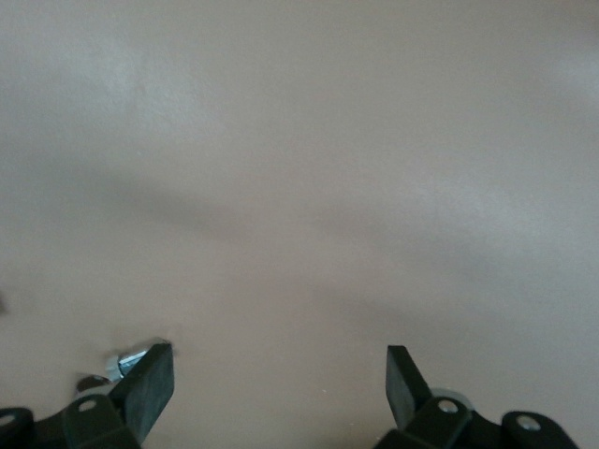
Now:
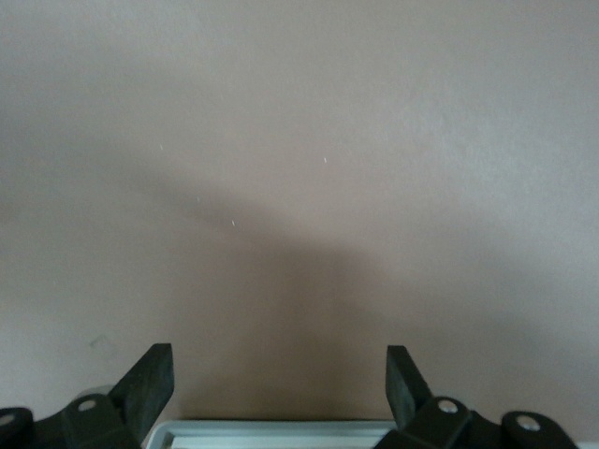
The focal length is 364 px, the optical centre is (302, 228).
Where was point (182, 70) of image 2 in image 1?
[344, 341]
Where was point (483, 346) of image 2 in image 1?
out of view
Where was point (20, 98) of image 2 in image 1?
[222, 370]
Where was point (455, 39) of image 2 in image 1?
[542, 301]
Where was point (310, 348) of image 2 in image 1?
out of view
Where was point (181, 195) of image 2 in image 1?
[339, 424]
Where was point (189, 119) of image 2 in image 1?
[347, 372]
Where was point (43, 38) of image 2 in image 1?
[243, 331]
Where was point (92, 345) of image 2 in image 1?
out of view
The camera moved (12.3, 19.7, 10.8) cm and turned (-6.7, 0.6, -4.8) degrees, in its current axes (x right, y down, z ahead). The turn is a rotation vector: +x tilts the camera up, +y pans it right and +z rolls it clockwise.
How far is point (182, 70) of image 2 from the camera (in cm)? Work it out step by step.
Same point in image 1: (344, 341)
Lens distortion: small
Corrected for the turn = (344, 341) rotated by (6.7, -0.6, 4.8) degrees = (331, 299)
Disparity in y = 299 - 70 = 229 px
Pixels from centre = 299 - 228 = 71 px
Depth = (focal length * move down - pixels from centre * move ahead) / disparity = (364 * 19.7 - 71 * 10.8) / 229 = (7170.8 - 766.8) / 229 = 6404 / 229 = 28.0 cm
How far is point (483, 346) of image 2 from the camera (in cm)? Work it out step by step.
Same point in image 1: out of view, so can't triangulate
Estimated depth ~ 36.0 cm
